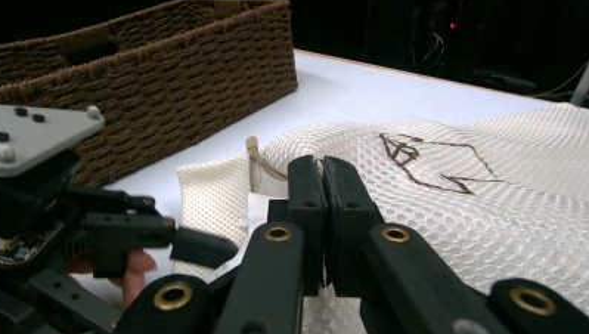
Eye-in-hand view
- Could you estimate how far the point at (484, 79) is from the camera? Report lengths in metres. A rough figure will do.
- It's about 1.73 m away.
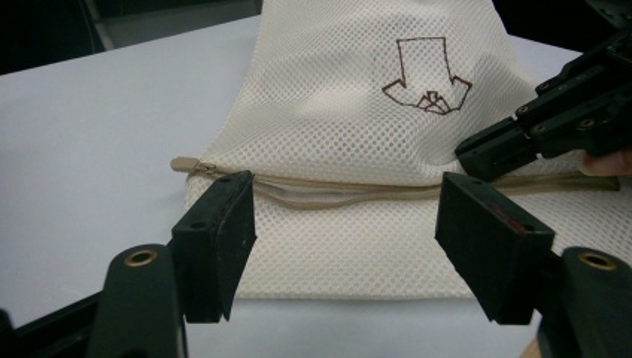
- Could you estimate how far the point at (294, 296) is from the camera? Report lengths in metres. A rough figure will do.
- It's about 0.16 m away.
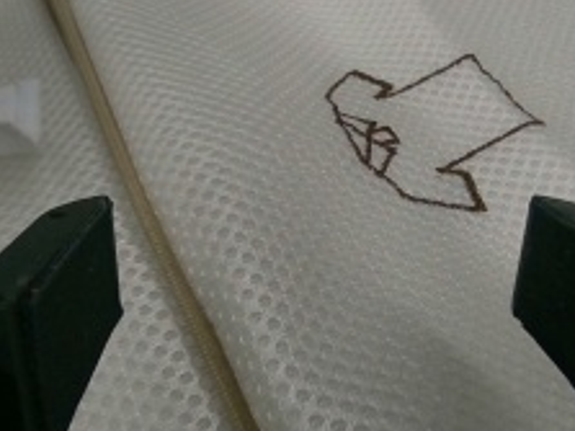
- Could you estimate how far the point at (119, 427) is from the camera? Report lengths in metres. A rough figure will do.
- It's about 0.12 m away.
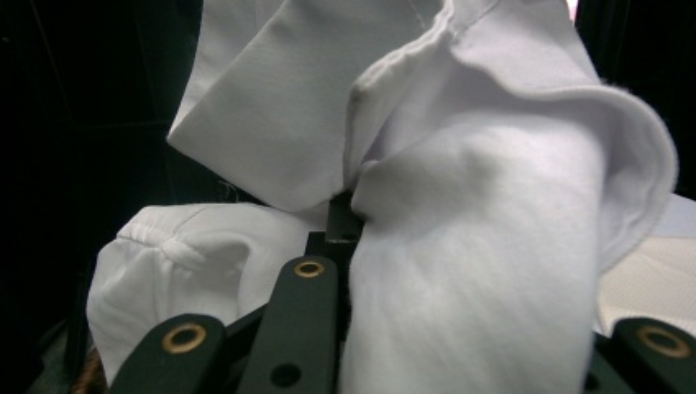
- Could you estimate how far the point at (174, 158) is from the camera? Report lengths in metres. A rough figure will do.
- It's about 1.23 m away.
